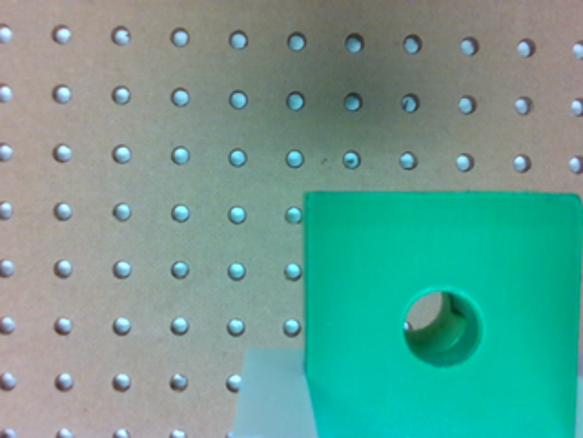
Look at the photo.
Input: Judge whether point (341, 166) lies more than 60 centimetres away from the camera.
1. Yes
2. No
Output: 2. No
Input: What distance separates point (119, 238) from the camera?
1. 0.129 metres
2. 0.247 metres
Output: 2. 0.247 metres
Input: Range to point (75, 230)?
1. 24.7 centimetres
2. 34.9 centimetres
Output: 1. 24.7 centimetres
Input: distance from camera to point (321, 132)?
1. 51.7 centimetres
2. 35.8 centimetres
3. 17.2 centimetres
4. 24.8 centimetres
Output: 4. 24.8 centimetres
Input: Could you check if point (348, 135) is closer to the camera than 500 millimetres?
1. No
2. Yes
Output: 2. Yes
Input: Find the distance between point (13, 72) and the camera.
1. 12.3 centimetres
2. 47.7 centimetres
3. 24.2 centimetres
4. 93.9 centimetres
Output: 3. 24.2 centimetres
